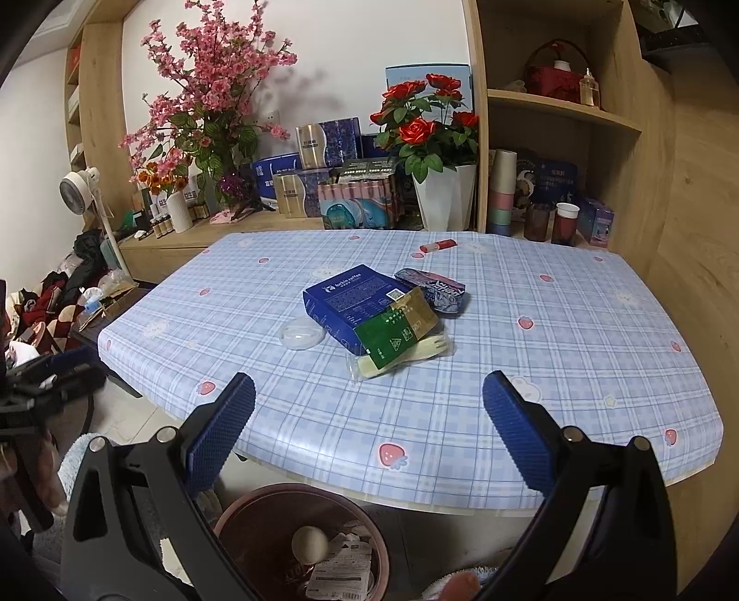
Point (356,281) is 4.1 cm above the table.
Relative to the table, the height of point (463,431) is 0.0 cm.
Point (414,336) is 3.2 cm above the table.
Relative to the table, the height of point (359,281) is 4.1 cm.
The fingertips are 16.6 cm off the table.
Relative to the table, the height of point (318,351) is 0.0 cm.
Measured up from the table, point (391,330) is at 5.1 cm.
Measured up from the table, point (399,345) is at 3.4 cm.
